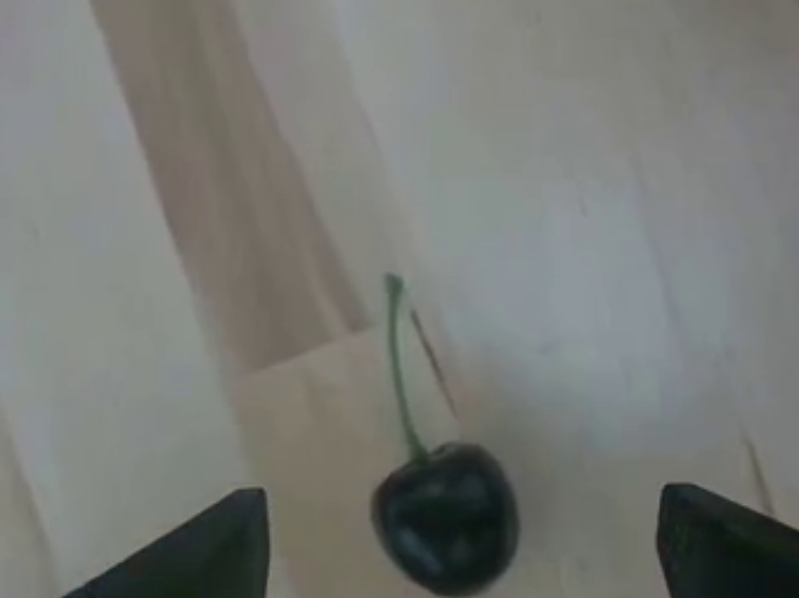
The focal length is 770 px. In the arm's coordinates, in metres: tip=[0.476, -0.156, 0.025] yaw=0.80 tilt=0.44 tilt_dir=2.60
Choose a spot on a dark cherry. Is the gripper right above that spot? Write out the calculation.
Dark cherry: pixel (443, 516)
Spot straight below the gripper: (466, 503)
Gap right in the image ≈ -0.004 m
Gap up in the image ≈ -0.002 m
Image right, in the arm's axes = (cos(yaw), sin(yaw)) = (cos(0.80), sin(0.80)) = (0.697, 0.717)
Image up, in the arm's axes = (-sin(yaw), cos(yaw)) = (-0.717, 0.697)
Move = gap right × image right + gap up × image up = -0.004 × (0.697, 0.717) + (-0.002) × (-0.717, 0.697) = (-0.001, -0.004) m
Goal = tip + move = (0.476, -0.156) + (-0.001, -0.004) = (0.475, -0.160) m
Length of the move = √((-0.001)² + (-0.004)²) = 0.004 m
Lined up (within 0.02 m)? 0.004 < 0.02, so yes
